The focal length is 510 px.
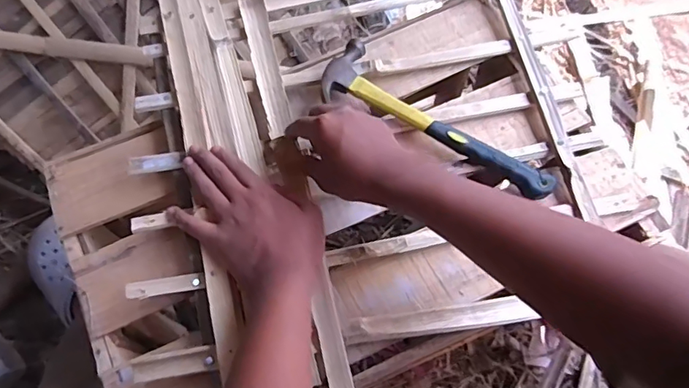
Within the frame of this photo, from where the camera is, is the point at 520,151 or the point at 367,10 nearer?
the point at 520,151

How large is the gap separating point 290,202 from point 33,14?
628 mm

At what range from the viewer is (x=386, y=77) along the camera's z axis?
60.7cm

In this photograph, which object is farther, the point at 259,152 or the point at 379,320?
the point at 259,152

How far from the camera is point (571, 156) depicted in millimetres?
568

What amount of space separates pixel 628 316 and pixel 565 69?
2.712 feet

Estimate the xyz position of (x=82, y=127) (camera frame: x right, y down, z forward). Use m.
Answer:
(-0.456, -0.115, 0.842)

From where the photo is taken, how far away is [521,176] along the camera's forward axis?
0.548 metres

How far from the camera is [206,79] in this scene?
580 mm

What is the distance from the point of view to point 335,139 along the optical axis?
0.460 m

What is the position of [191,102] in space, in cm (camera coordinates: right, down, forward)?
(-17.5, -10.4, 56.4)

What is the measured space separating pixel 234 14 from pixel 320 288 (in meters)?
0.362

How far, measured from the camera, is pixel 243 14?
61.9cm

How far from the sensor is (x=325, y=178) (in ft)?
1.570

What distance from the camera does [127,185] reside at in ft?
1.828

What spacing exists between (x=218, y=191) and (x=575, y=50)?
2.810ft

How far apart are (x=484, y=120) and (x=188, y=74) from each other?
1.146 ft

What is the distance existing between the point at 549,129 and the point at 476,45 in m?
0.134

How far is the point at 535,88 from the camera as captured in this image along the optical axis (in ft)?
1.966

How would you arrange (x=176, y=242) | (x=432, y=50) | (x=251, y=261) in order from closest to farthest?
(x=251, y=261) → (x=176, y=242) → (x=432, y=50)

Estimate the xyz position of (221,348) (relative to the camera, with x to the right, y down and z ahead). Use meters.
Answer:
(-0.113, 0.140, 0.454)

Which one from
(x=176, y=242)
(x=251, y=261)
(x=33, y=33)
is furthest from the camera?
(x=33, y=33)

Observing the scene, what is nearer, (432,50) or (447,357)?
(432,50)
